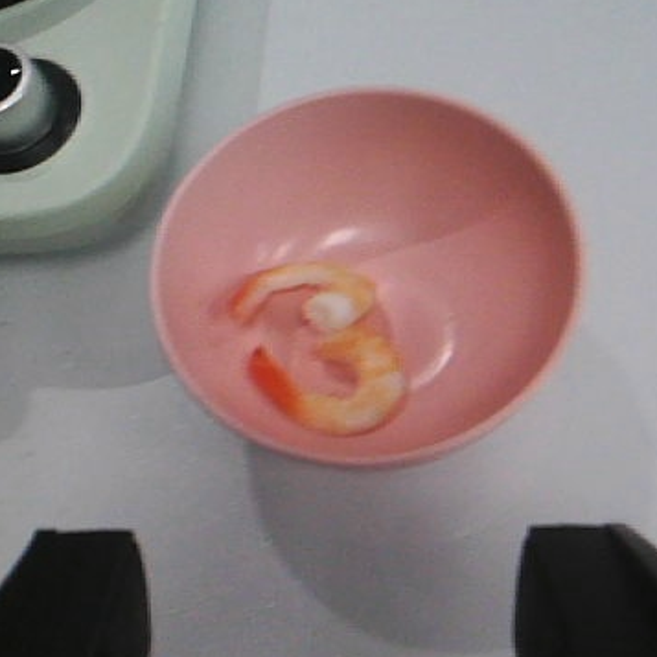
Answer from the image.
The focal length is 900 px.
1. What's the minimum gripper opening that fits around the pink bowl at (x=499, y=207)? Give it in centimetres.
13.2
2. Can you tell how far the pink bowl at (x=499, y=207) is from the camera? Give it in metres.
0.310
